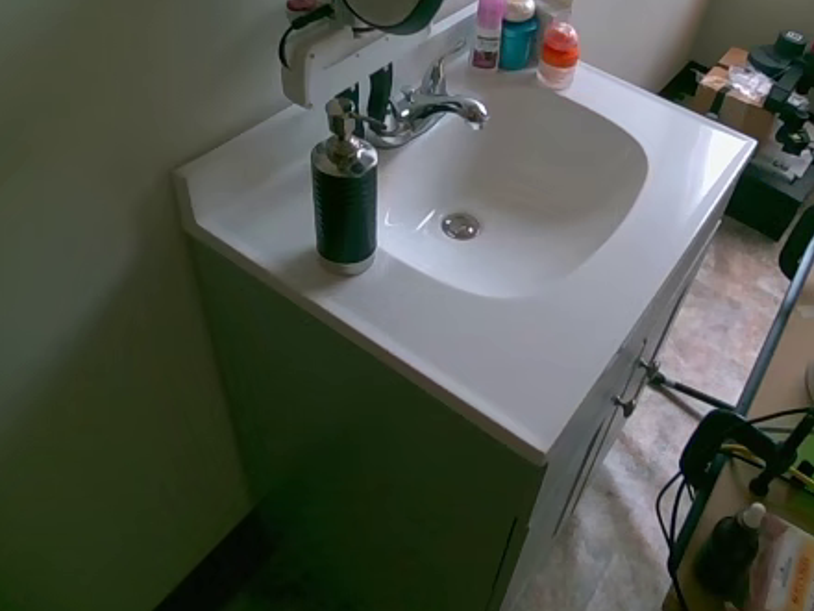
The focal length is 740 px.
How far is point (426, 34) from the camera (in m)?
0.868
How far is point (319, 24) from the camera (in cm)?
74.5
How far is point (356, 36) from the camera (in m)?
0.776
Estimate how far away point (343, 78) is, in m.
0.793
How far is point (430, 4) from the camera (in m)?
0.612
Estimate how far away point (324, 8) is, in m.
0.743
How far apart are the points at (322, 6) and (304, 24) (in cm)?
3.2
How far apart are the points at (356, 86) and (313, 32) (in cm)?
9.8
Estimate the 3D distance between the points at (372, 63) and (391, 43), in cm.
3.2
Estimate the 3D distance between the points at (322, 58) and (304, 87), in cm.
3.6
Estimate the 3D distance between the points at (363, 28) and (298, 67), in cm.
8.1
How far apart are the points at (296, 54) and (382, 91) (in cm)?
14.9
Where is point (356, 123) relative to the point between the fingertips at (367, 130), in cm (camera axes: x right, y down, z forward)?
-0.7, -0.5, -3.4
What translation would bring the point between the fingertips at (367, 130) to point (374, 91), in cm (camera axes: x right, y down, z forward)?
1.6, -4.2, -3.9
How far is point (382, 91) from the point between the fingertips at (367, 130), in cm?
6.0
